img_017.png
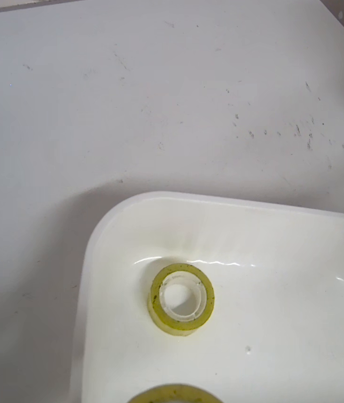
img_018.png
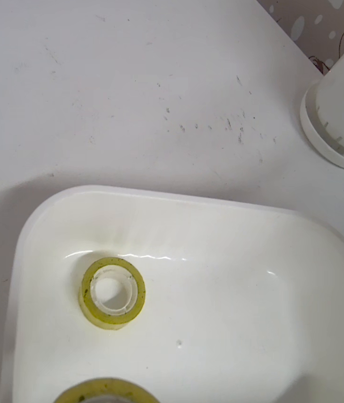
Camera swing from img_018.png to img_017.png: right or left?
left
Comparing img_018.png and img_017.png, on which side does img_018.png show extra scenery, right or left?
right
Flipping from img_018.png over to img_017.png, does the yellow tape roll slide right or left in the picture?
right
